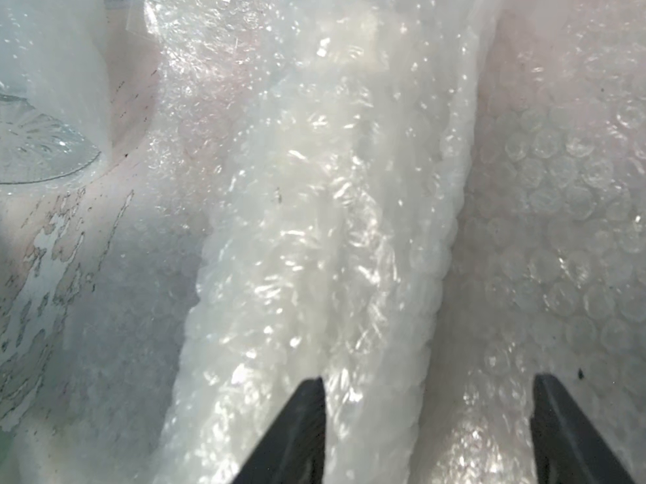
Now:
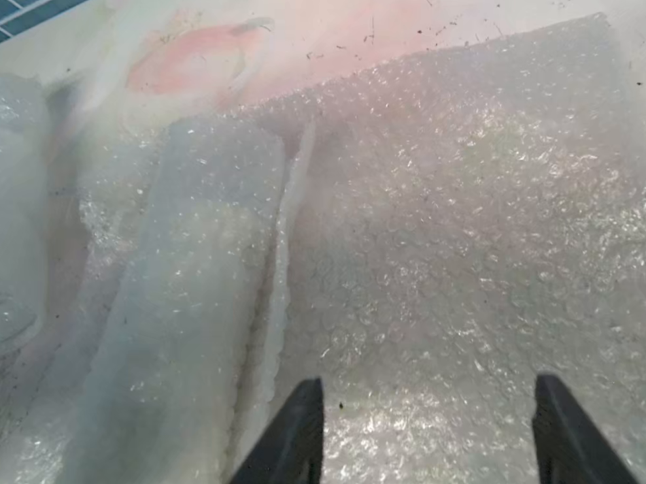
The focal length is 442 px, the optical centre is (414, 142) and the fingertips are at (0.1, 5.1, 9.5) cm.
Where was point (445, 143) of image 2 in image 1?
out of view
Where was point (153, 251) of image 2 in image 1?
[276, 80]
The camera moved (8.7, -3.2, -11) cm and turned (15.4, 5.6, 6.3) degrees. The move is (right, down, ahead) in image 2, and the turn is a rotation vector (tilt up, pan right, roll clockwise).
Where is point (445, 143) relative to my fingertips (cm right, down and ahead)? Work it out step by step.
Match in image 1: out of view, so can't triangulate
Depth by eye ≈ 28.3 cm
Right of the camera = (x − centre x) × depth ÷ focal length = (445 − 414) × 28.3 ÷ 442 = 2.0 cm
Down from the camera = (y − centre y) × depth ÷ focal length = (143 − 142) × 28.3 ÷ 442 = 0.1 cm
From the fingertips = (right, down, depth) − fingertips = (2.0, 0.1, 28.3) − (0.1, 5.1, 9.5) = (1.9, -5.0, 18.8) cm
Between the fingers? no
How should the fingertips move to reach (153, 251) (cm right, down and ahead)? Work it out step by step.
Match in image 1: (276, 80)
Lens distortion: small
With the camera's turn undone = (276, 80) rotated by (-15.4, -5.6, -6.3) degrees = (227, 218)
Shift in x = 227 − 153 = 74 px
Pixels from centre = 227 − 414 = -187 px
Depth = (focal length × move right − pixels from centre × move ahead) ÷ shift = (442 × 8.7 − (-187) × (-11)) ÷ 74 = (3845.4 − 2057) ÷ 74 = 1788.4 ÷ 74 = 24.2 cm
Right of the camera ≈ -14.4 cm
Down from the camera ≈ 5.5 cm
From the fingertips = (right, down, depth) − fingertips = (-14.4, 5.5, 24.2) − (0.1, 5.1, 9.5) = (-14.5, 0.4, 14.7) cm
Between the fingers? no
